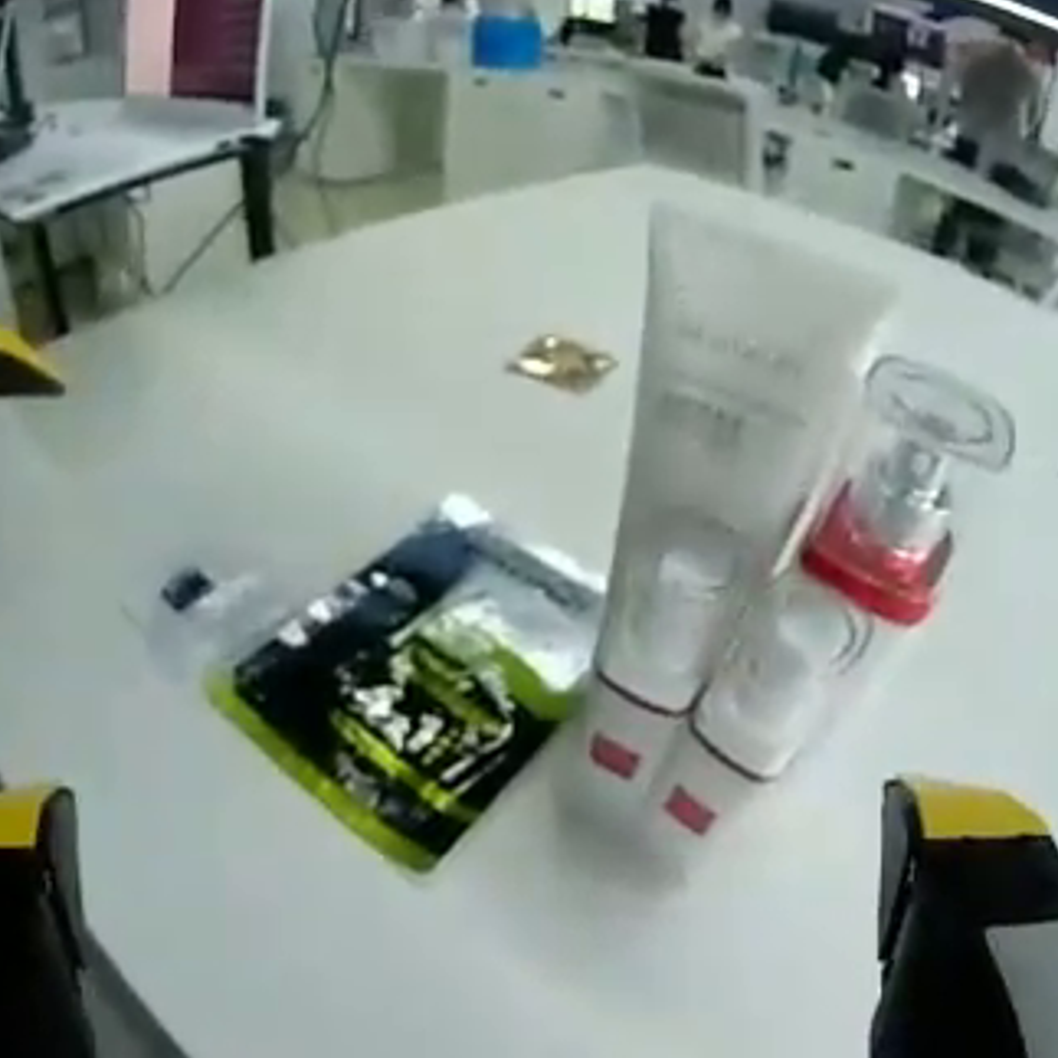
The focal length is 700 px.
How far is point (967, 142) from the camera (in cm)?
263.6
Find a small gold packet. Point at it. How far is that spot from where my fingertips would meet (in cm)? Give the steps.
Where the fingertips would meet: at (536, 776), depth ≈ 12.8 cm
Small gold packet: at (558, 358), depth ≈ 48.8 cm
Forward = object depth − fingertip depth = 48.8 − 12.8 = 36.0 cm
Right of the fingertips ≈ 4.6 cm
Down from the fingertips ≈ -15.1 cm
Distance = √(forward² + right² + down²) = √(36.0² + 4.6² + (-15.1)²) = 39.3 cm
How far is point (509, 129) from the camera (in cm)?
261.2
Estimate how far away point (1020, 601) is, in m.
0.306
